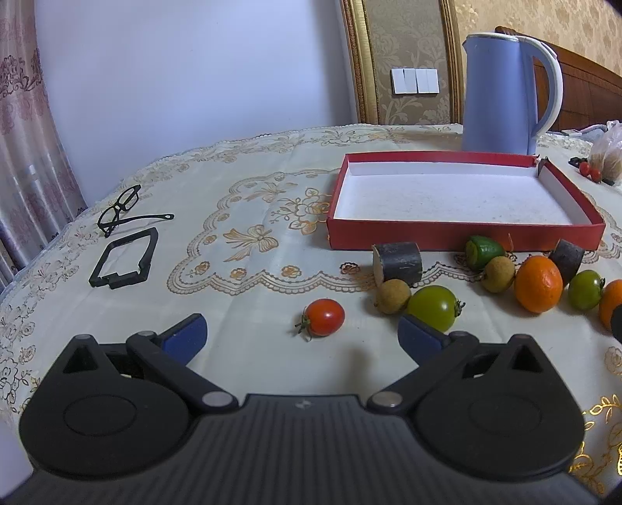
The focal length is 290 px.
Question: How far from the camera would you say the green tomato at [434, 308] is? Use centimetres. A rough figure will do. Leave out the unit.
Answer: 17

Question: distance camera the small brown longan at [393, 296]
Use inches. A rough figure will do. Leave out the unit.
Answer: 8

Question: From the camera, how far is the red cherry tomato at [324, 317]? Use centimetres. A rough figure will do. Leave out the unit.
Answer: 19

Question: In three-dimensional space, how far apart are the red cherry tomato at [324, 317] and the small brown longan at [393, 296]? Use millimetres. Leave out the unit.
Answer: 50

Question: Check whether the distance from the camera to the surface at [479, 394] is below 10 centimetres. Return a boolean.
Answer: True

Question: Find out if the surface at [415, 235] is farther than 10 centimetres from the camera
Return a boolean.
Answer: True

